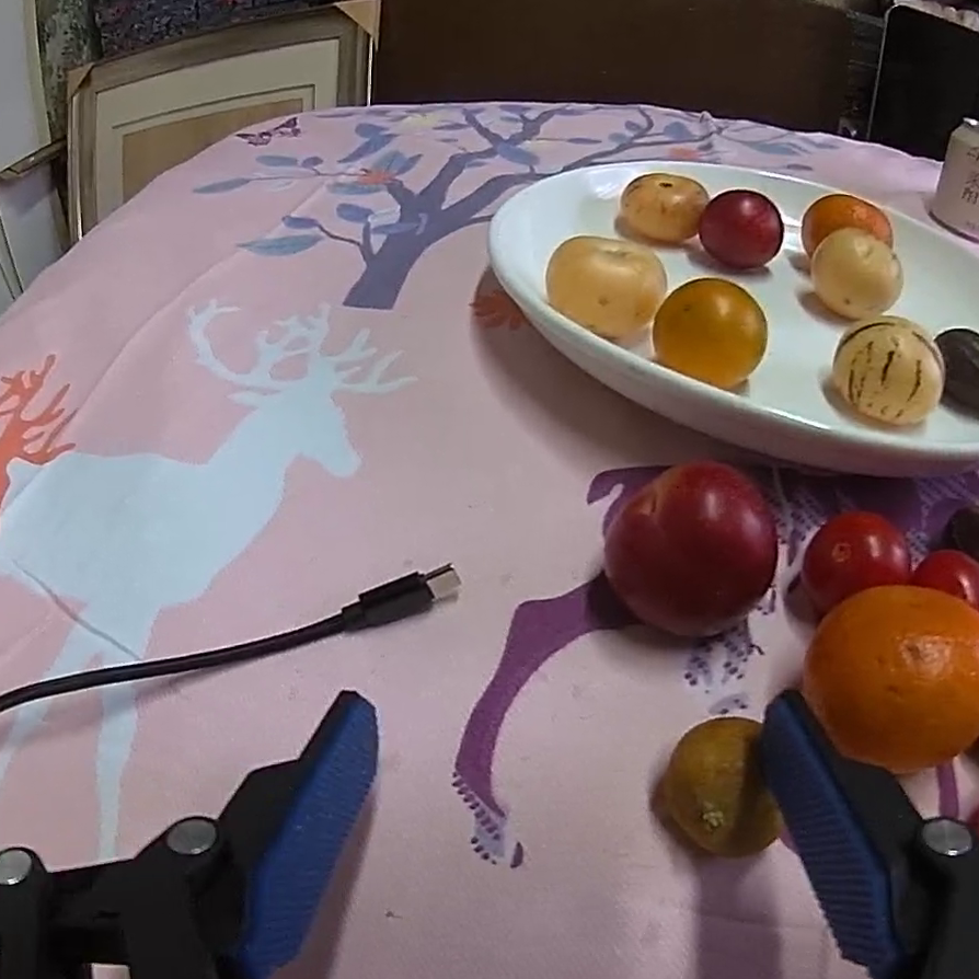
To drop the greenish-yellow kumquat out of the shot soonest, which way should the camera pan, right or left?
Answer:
Left
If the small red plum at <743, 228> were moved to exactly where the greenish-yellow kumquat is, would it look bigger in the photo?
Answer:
Yes
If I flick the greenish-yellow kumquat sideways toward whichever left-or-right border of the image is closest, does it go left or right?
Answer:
Right
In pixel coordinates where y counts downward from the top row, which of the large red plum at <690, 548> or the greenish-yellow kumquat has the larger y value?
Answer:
The greenish-yellow kumquat
